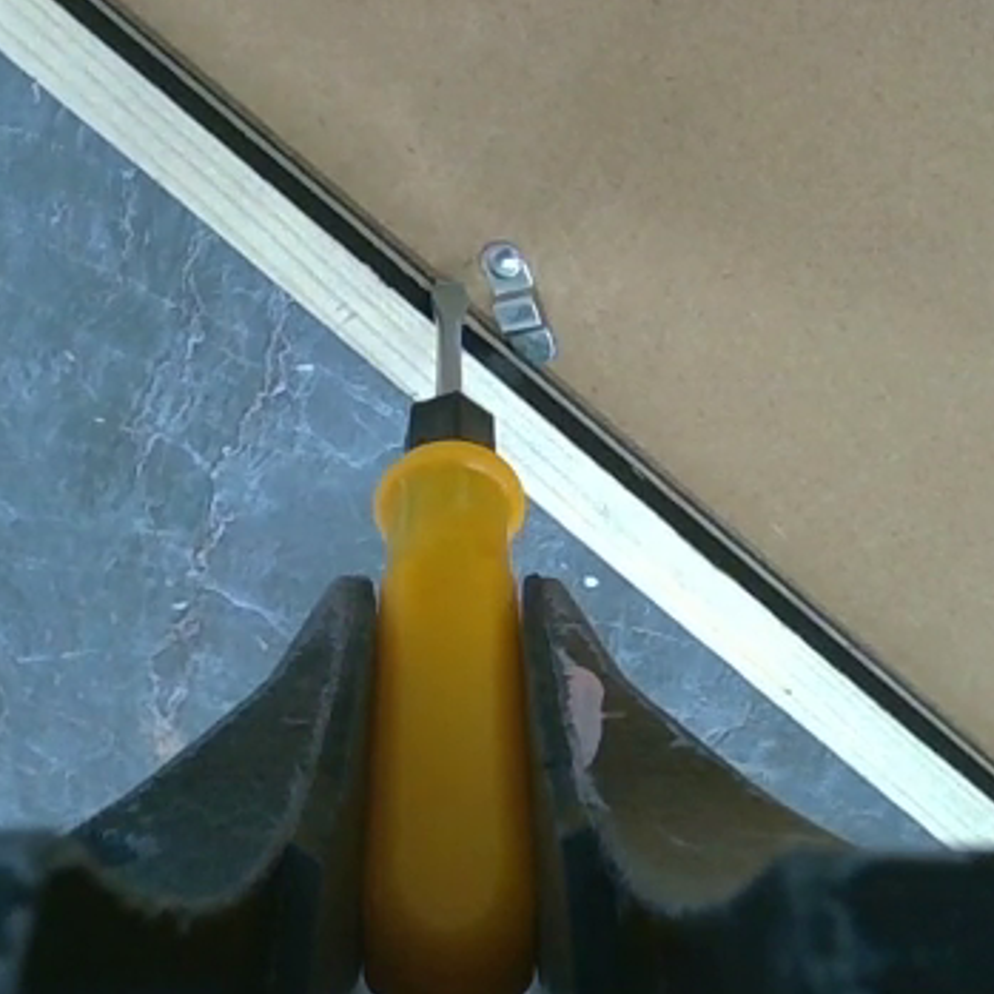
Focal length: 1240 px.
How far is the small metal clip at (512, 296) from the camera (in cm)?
21.8
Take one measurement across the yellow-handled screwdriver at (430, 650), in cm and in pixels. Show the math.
Physical span ~ 1.4 cm
Edges: (380, 650), (519, 650)
Apparent span = 519 - 380 = 139 px
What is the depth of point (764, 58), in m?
0.182
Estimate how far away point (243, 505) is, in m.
0.271
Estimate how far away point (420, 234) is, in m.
0.215
